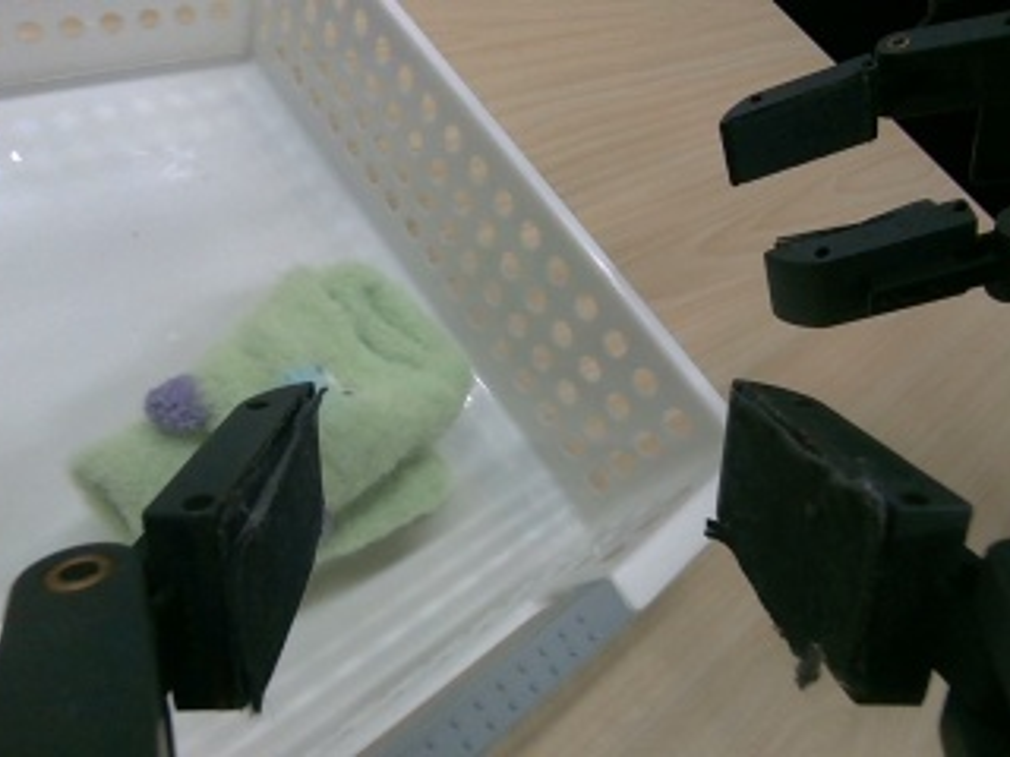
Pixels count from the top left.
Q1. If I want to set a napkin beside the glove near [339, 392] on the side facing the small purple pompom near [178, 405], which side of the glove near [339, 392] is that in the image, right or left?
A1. Left

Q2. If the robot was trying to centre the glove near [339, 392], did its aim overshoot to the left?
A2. No

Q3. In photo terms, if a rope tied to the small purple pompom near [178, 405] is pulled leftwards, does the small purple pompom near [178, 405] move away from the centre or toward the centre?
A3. Away from the centre

